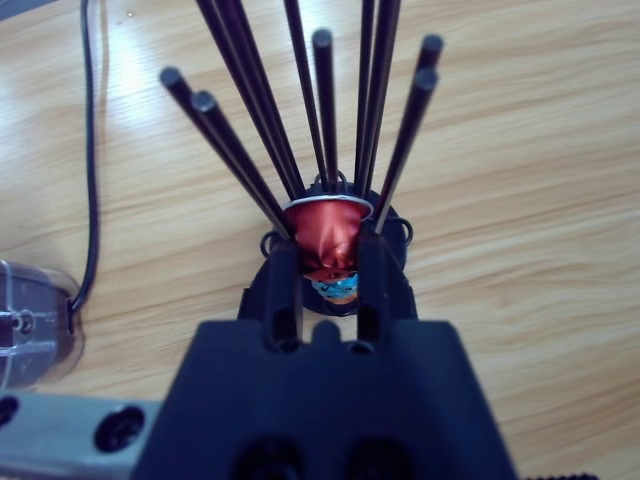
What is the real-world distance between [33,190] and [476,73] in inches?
16.70

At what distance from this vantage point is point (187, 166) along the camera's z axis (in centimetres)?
26.6

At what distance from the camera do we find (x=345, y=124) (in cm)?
26.8

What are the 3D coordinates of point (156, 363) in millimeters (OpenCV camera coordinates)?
(-134, 86, 233)

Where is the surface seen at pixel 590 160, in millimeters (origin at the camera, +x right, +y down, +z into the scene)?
(227, -80, 252)

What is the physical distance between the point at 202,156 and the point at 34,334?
18.2 centimetres

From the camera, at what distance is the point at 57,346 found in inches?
8.47

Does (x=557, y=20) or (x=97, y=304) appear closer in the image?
(x=97, y=304)

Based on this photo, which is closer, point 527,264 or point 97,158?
point 527,264

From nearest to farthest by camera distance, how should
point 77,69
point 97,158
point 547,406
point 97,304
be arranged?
point 547,406 → point 97,304 → point 97,158 → point 77,69

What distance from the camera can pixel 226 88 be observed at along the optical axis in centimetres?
28.1

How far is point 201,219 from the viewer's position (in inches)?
10.06

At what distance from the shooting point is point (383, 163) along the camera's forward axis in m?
0.26

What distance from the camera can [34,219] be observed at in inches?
10.30

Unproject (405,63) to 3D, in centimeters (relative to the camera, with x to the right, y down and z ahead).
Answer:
(7.3, -17.9, 27.8)

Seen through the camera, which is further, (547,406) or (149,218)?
(149,218)

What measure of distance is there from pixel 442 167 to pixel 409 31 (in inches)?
5.71

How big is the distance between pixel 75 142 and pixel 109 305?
16.2 centimetres

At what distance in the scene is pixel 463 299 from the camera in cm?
23.3

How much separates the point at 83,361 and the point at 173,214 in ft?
0.45

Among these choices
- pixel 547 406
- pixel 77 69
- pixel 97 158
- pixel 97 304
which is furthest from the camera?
pixel 77 69

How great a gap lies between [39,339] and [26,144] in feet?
0.67

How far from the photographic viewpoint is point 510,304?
23.1 centimetres
